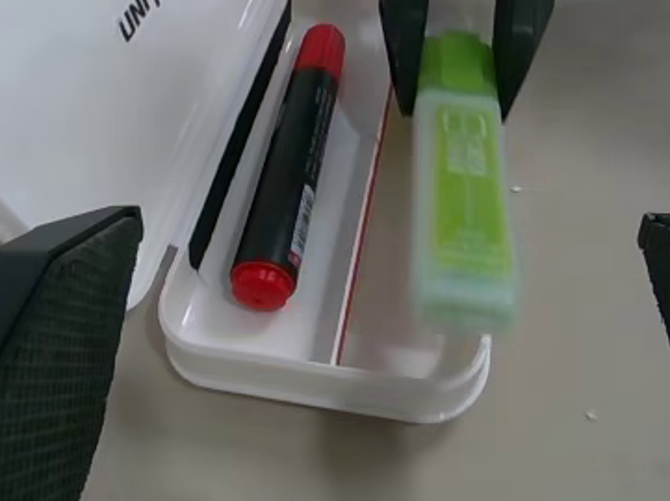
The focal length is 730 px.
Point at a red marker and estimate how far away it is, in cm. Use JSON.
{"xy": [268, 258], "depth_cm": 20.3}
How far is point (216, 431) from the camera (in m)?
0.187
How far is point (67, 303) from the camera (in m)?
0.076
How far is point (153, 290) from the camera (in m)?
0.213
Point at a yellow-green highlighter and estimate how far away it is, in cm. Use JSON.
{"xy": [463, 245], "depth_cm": 16.7}
